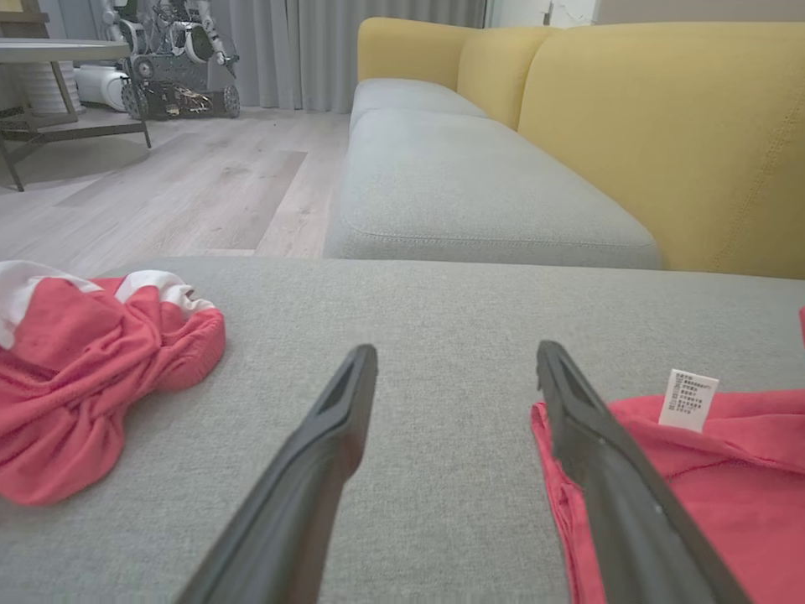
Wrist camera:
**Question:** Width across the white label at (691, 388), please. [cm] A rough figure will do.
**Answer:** ~2 cm.

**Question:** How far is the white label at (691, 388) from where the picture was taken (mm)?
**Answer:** ~218 mm.

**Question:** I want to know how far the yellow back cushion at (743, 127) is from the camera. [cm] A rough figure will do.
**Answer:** ~60 cm.

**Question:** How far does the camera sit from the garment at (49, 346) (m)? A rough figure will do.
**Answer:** ~0.21 m.

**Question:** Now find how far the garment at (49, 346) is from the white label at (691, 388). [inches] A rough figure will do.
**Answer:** ~14 in.

